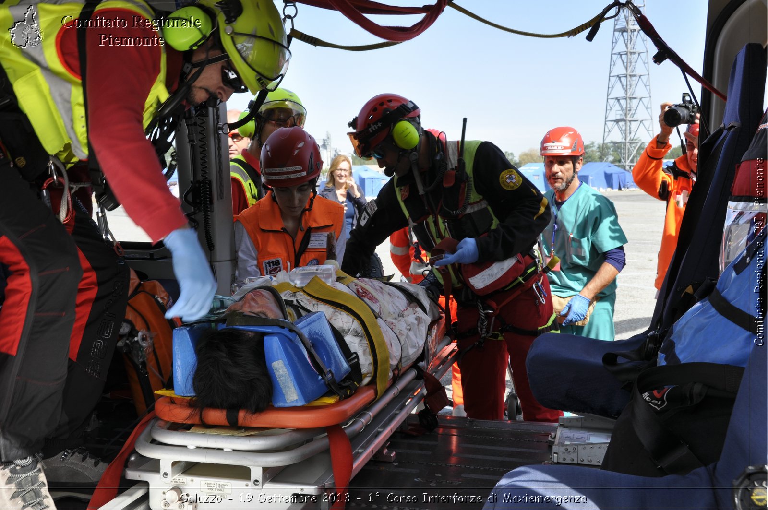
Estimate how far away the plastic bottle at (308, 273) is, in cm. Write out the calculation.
Opposite edges: (288, 273), (339, 269)
Actual span ≈ 20.6 cm
Apparent span = sqrt((339 - 288)^2 + (273 - 269)^2) = 51 px
Focal length ≈ 620 px
Distance = focal length * actual span / apparent span = 620 * 20.6 / 51 = 250.4 cm
